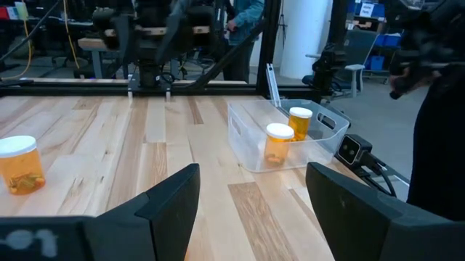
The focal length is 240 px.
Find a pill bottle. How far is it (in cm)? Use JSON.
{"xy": [22, 172], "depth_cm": 29.5}
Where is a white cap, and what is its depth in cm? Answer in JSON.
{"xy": [280, 130], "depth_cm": 39.3}
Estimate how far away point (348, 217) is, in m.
0.072
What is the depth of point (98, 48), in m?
1.715
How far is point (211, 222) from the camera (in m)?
0.298
